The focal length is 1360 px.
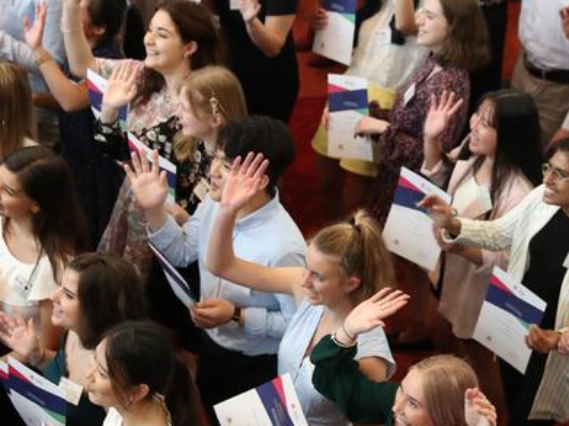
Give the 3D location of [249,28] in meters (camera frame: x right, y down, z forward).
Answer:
(-0.15, -0.81, 5.93)

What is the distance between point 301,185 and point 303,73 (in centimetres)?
133

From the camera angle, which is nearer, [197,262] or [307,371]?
[307,371]

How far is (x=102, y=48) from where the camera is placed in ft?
18.8

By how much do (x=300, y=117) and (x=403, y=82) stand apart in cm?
207

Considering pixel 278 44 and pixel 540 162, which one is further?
pixel 278 44

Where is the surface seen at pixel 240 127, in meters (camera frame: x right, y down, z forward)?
(-0.14, -0.28, 4.47)

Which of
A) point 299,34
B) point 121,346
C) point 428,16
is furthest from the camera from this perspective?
point 299,34

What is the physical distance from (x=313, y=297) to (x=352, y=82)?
5.91ft

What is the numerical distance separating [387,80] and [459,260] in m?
1.08

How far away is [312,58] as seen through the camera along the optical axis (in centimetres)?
834

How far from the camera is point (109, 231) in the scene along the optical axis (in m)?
5.20

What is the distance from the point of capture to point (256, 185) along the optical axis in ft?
13.8

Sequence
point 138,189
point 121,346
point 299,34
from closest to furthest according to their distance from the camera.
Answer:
1. point 121,346
2. point 138,189
3. point 299,34

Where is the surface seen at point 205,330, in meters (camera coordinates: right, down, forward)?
(-0.26, 0.40, 4.60)

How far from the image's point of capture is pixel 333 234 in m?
3.96

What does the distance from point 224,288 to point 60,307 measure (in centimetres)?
63

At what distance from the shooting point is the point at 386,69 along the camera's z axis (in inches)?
230

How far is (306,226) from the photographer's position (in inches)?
264

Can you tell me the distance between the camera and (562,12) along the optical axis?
5.48 metres

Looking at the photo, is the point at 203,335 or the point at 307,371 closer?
the point at 307,371

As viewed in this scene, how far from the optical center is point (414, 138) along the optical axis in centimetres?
545

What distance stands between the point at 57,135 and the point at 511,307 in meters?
2.64
